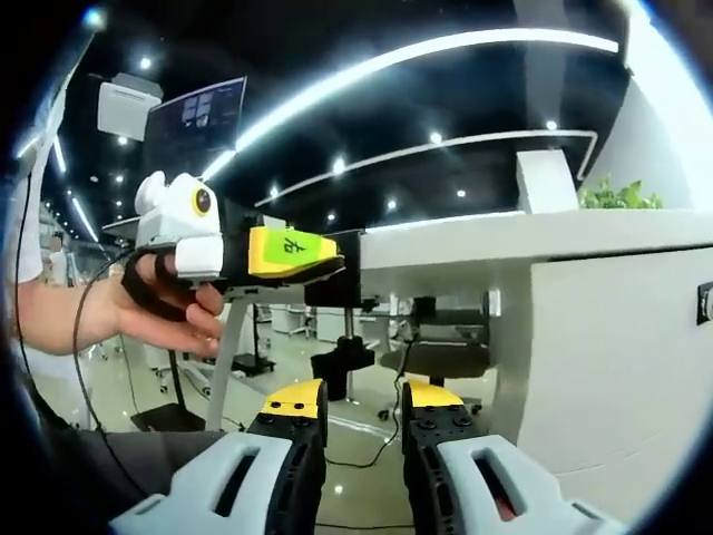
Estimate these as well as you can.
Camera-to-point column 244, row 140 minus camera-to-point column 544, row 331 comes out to 222cm.
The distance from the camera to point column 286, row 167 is 360cm.
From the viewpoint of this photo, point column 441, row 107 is 232cm away.
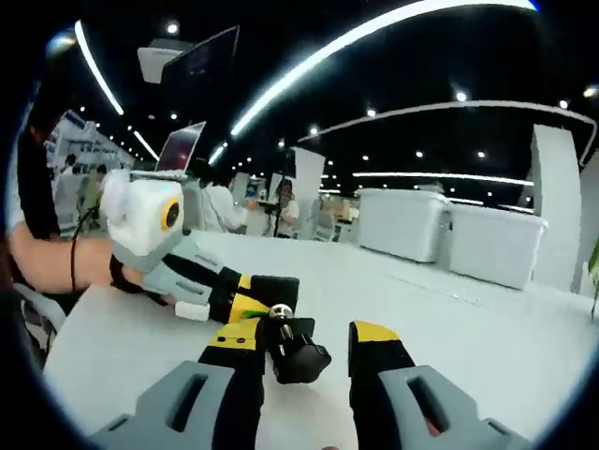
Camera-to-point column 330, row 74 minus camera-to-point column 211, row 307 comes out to 216cm.
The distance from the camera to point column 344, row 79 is 235cm.
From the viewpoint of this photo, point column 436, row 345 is 16cm away.
